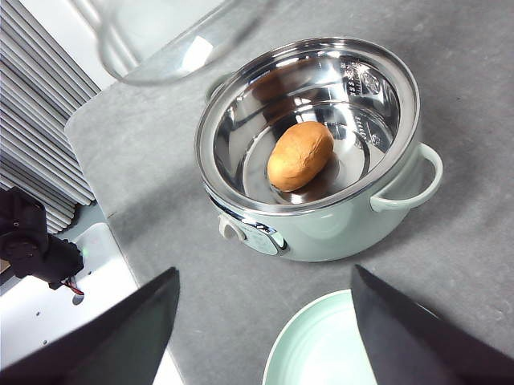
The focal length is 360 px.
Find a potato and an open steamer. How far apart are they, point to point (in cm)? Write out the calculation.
Potato: pixel (300, 155), depth ≈ 40.2 cm
Open steamer: pixel (320, 216), depth ≈ 33.2 cm
Offset across the image ≈ 6.5 cm
Depth offset = 40.2 − 33.2 = 7.0 cm
Total distance = √(offset across the image² + depth offset²) = √(6.5² + 7.0²) = 9.6 cm
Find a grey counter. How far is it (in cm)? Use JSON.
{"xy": [482, 97], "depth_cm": 48.0}
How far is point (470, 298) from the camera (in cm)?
36.5
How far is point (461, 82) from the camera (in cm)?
50.3
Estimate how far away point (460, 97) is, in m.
0.491
